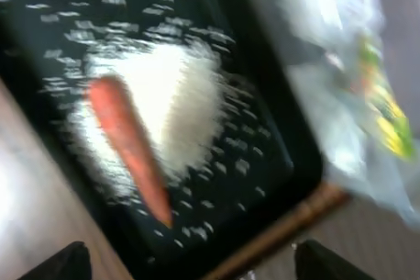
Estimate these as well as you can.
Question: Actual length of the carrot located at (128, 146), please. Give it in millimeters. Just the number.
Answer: 134

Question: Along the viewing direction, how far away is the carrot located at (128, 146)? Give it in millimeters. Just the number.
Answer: 228

